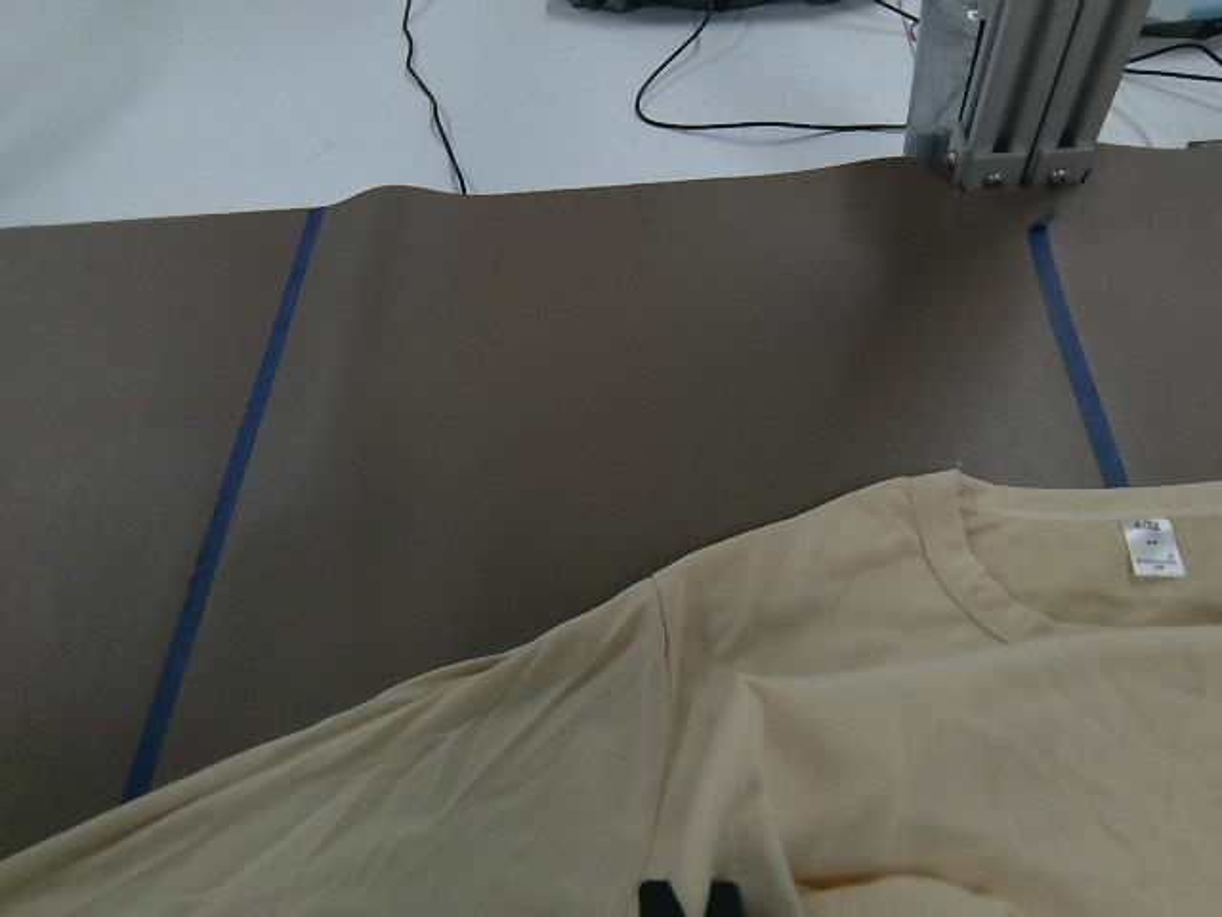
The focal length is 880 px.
How far should the jaws open to grab the white neck label at (1152, 535)?
2.1cm.
How far does the camera sit from the white neck label at (1152, 535)?
[1] 69.9cm
[2] 35.4cm
[3] 138.1cm
[2]
